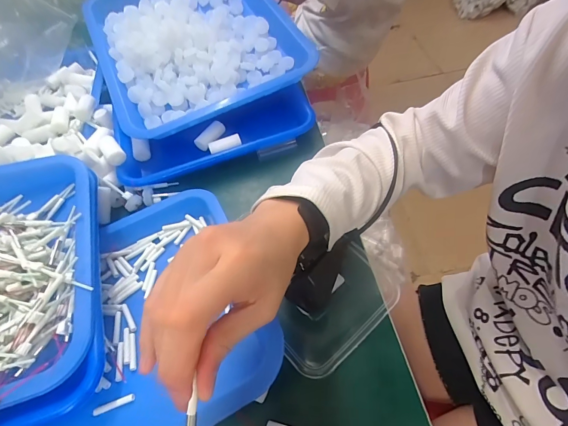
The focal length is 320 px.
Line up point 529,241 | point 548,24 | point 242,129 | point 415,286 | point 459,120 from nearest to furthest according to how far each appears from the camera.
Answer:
1. point 548,24
2. point 459,120
3. point 529,241
4. point 242,129
5. point 415,286

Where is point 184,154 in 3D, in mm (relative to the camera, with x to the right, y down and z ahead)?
(-133, -78, 423)

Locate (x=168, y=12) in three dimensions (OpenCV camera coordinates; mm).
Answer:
(-169, -292, 462)

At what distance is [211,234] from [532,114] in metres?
0.244

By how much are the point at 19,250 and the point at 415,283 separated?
1.039 metres

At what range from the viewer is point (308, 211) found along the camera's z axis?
0.753ft

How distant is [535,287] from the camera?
327 mm

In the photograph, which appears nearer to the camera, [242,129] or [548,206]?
[548,206]

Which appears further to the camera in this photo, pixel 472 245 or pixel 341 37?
pixel 472 245

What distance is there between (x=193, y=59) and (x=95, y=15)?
7.79 inches

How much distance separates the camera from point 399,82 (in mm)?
1601

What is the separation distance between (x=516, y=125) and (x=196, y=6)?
490mm

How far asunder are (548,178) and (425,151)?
9.7 centimetres

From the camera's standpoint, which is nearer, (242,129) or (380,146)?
(380,146)

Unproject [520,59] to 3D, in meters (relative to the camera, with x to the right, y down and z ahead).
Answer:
(0.167, -0.108, 0.224)

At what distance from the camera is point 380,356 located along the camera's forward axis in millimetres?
265

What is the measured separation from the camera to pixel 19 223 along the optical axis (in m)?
0.286

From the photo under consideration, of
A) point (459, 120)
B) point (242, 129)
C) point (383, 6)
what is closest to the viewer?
point (459, 120)

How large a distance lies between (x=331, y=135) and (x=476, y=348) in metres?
0.804

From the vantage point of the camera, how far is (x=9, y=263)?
10.33 inches

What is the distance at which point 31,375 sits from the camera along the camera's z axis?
0.223 metres

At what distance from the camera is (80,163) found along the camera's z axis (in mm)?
327

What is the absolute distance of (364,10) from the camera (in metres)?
0.783
